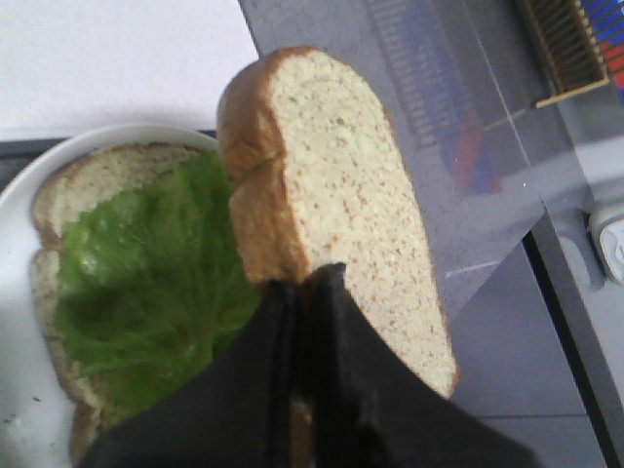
* **lens-to-point <362, 200> distance:** 14.2 centimetres.
* **camera depth of point <416, 110>:** 55.2 centimetres.
* **camera range to point <45, 415>:** 17.0 centimetres.
